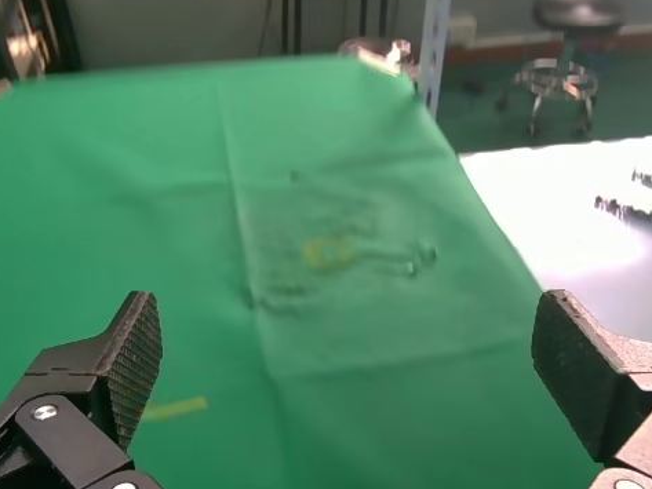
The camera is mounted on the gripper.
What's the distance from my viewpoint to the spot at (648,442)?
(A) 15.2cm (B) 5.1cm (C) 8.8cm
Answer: (C)
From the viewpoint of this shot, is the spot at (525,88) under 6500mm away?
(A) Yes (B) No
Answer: (A)
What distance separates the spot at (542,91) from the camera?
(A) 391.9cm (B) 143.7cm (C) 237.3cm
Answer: (C)
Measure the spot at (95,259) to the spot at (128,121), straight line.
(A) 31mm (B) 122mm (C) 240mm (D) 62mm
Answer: (C)
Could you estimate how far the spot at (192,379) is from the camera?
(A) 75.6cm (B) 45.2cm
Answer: (B)
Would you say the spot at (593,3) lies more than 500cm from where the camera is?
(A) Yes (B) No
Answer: (B)
